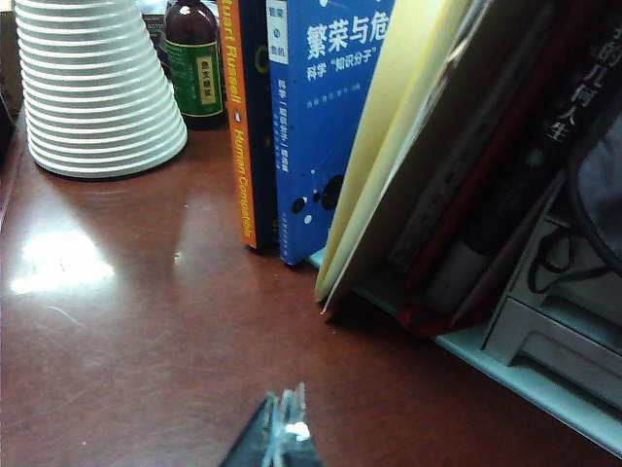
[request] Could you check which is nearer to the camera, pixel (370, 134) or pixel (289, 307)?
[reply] Pixel (370, 134) is closer.
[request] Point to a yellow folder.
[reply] (389, 135)
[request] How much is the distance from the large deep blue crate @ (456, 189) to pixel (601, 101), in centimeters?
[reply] I don't see any large deep blue crate in this image.
